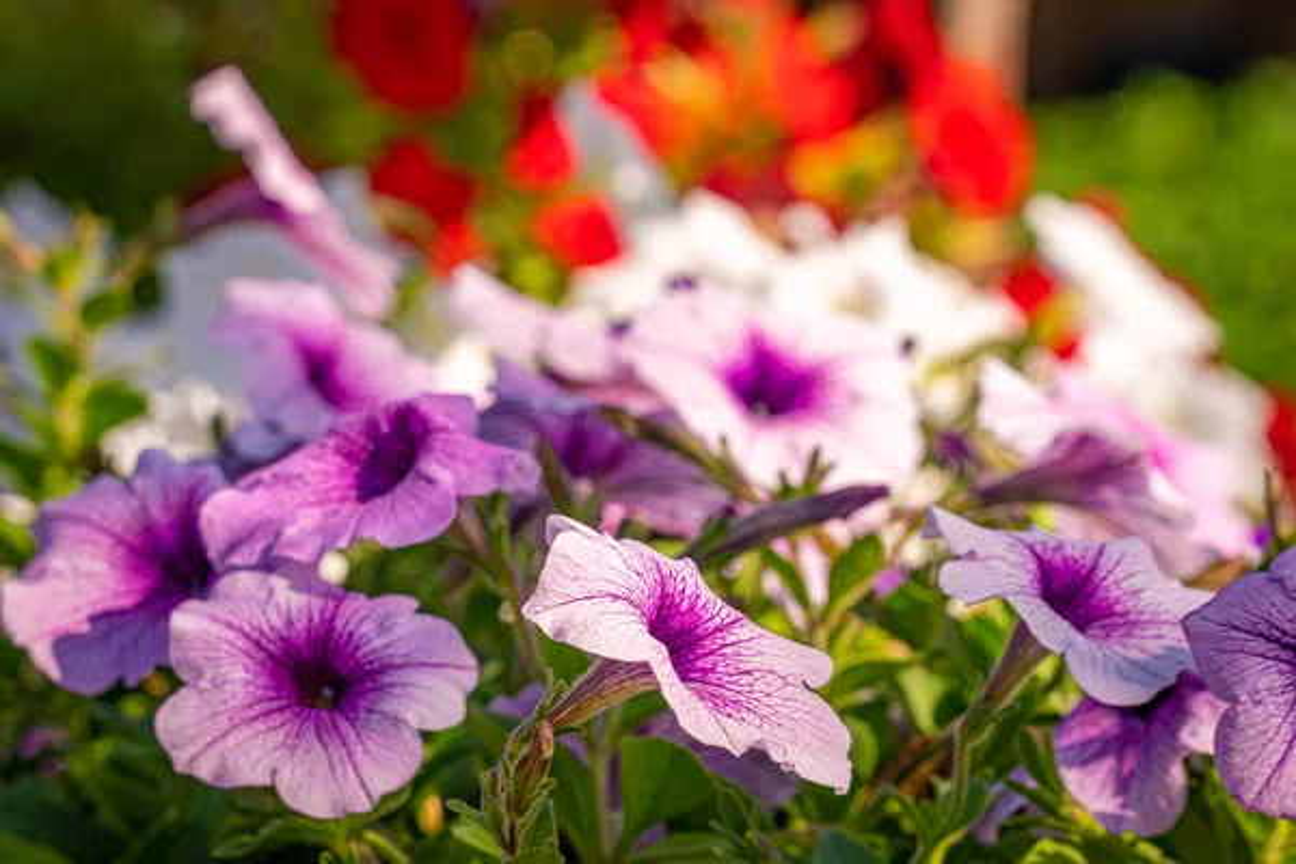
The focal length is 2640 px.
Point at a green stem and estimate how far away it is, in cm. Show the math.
Pixel: (992, 707)
Edge pixels: (951, 817), (1029, 629)
Size in the image = sqrt((1029 - 951)**2 + (817 - 629)**2) = 204 px
True size ~ 3.8 cm
Distance = focal length * true size / size in the image = 2640 * 3.8 / 204 = 49.2 cm
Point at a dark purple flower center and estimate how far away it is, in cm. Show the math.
Pixel: (690, 627)
Edge pixels: (664, 571), (711, 672)
Size in the image = sqrt((711 - 664)**2 + (672 - 571)**2) = 111 px
True size ~ 1.9 cm
Distance = focal length * true size / size in the image = 2640 * 1.9 / 111 = 45.2 cm
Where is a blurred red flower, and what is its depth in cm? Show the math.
Pixel: (970, 137)
Edge pixels: (940, 65), (1007, 210)
Size in the image = sqrt((1007 - 940)**2 + (210 - 65)**2) = 160 px
True size ~ 6.9 cm
Distance = focal length * true size / size in the image = 2640 * 6.9 / 160 = 113.8 cm
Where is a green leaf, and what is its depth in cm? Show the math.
Pixel: (279, 837)
Edge pixels: (212, 849), (340, 828)
Size in the image = sqrt((340 - 212)**2 + (849 - 828)**2) = 130 px
True size ~ 2.4 cm
Distance = focal length * true size / size in the image = 2640 * 2.4 / 130 = 48.7 cm
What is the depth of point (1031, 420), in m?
0.601
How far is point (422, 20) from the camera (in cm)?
108.7
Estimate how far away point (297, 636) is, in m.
0.493
